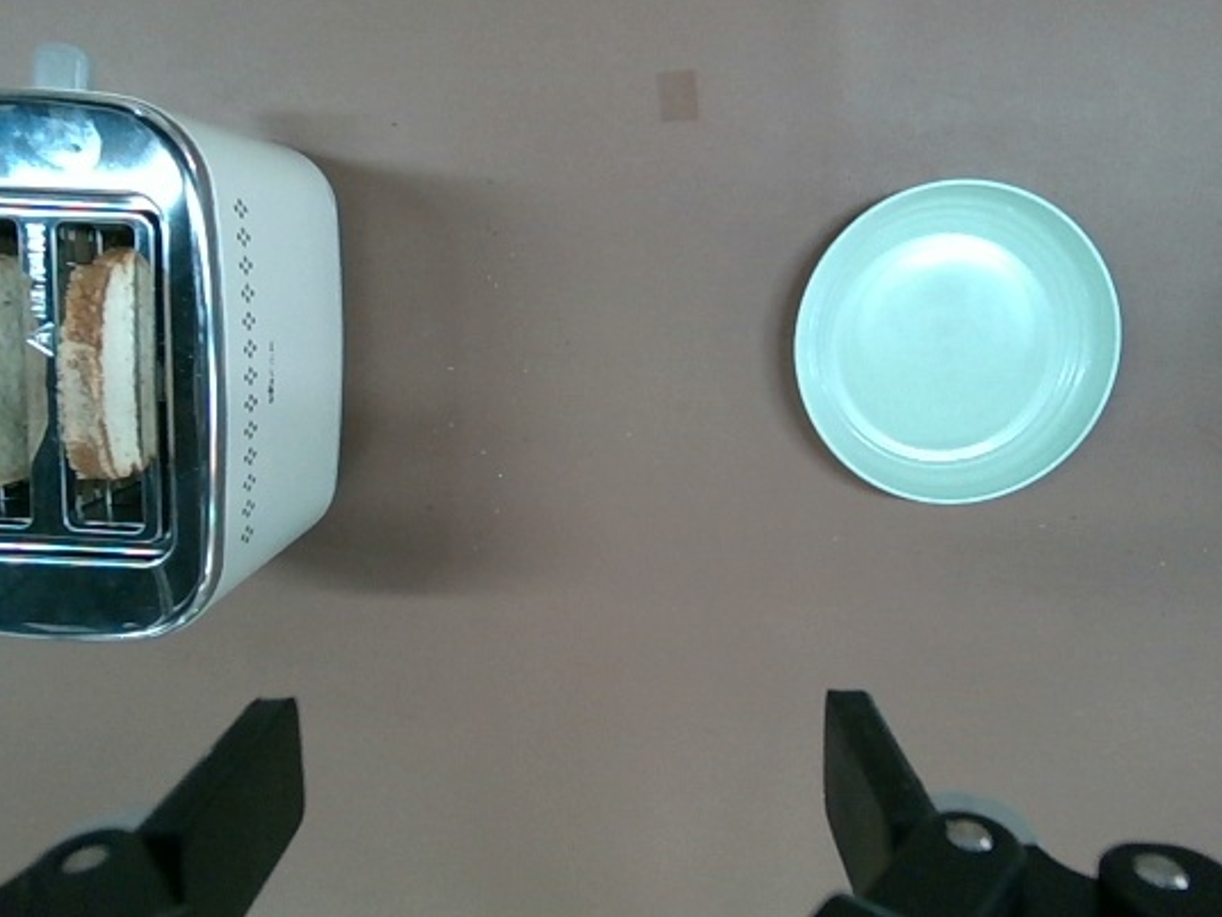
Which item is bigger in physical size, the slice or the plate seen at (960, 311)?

plate

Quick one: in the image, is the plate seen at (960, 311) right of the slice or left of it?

right

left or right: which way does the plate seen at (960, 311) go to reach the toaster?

left

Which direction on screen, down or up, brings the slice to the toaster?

up

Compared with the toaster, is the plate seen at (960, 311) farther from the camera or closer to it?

farther

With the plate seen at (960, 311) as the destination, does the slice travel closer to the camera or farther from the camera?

farther

